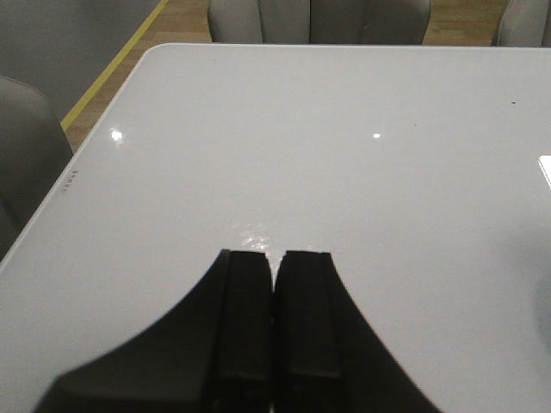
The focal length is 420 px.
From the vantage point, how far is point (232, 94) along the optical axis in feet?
2.247

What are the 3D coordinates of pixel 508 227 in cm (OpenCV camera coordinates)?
(25.5, 4.4, 46.8)

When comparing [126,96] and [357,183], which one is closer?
[357,183]

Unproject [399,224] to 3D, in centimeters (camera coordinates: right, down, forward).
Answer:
(13.8, 4.2, 47.7)

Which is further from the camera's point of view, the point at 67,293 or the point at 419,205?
the point at 419,205

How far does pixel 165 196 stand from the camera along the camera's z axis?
522 mm

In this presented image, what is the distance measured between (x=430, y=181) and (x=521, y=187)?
0.105 m

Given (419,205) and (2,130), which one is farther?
(2,130)

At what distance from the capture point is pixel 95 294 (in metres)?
0.427

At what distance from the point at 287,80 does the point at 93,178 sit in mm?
345

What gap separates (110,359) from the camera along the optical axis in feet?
0.220

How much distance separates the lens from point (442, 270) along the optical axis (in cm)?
43.1

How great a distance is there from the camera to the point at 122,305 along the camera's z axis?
0.417 m

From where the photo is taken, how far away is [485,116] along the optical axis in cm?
61.3

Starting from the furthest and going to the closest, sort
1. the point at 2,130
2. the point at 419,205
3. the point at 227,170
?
1. the point at 2,130
2. the point at 227,170
3. the point at 419,205

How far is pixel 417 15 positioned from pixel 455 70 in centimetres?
26.1

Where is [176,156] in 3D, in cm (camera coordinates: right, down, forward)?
(-13.6, -4.3, 57.7)

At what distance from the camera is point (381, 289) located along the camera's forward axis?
16.45 inches

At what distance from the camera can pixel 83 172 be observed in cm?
56.1

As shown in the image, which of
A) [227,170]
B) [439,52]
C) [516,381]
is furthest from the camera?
[439,52]

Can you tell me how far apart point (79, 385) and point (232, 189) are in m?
0.467

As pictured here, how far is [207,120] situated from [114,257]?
0.852ft

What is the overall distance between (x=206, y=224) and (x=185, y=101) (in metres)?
0.265
